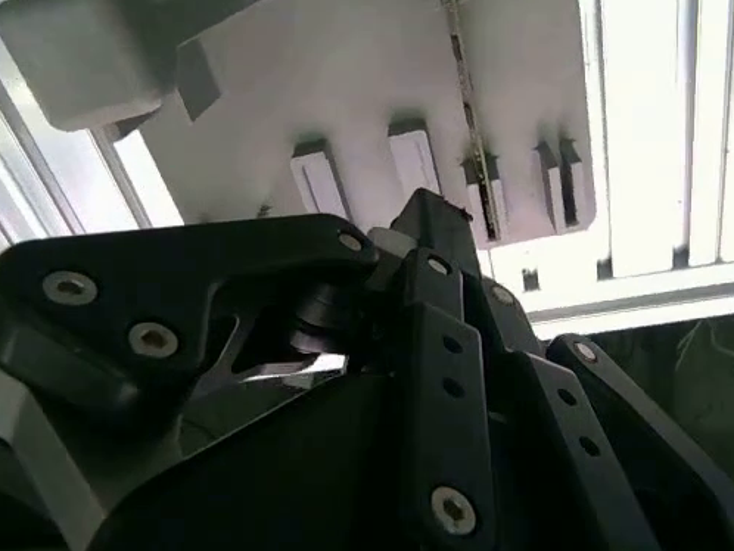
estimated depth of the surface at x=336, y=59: 0.254 m
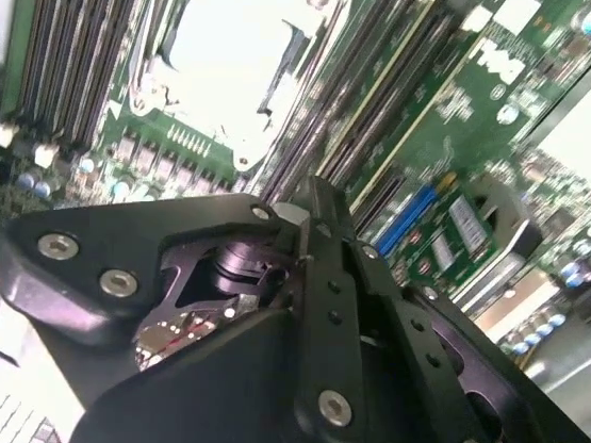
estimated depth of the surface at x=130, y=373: 0.069 m
